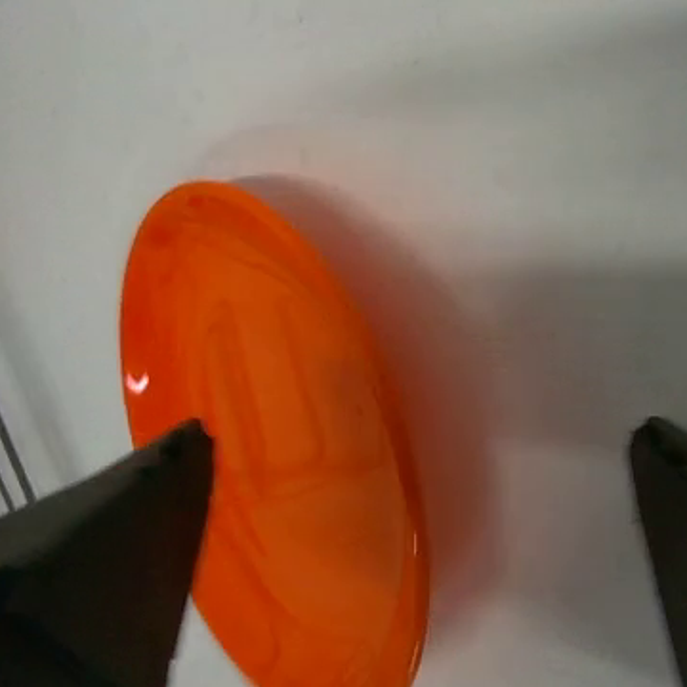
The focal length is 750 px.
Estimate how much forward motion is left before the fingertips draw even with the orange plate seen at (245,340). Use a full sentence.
The along-axis distance from the fingertips to the orange plate works out to 5 centimeters.
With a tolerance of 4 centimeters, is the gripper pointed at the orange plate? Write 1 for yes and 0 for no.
0
